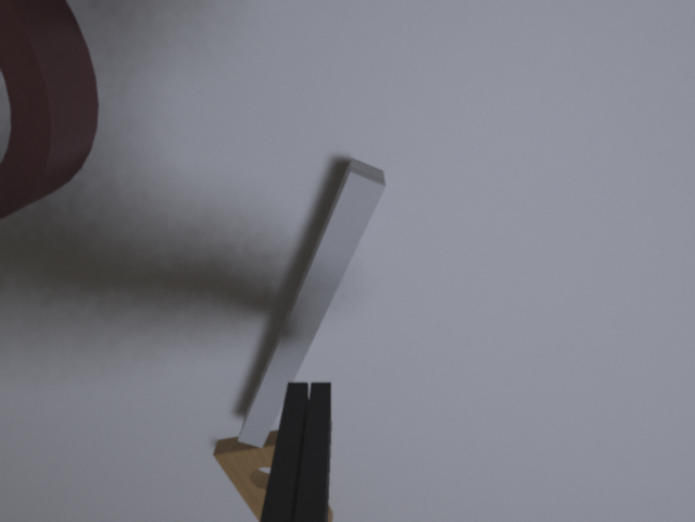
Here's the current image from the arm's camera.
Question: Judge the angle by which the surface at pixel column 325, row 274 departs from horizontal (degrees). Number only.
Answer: 0

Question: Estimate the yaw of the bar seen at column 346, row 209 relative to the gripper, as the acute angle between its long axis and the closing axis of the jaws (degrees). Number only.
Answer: 68

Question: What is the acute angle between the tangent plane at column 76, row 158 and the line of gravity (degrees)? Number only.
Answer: 0

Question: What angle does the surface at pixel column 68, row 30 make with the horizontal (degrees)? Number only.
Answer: 90

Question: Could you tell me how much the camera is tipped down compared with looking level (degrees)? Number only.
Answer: 61

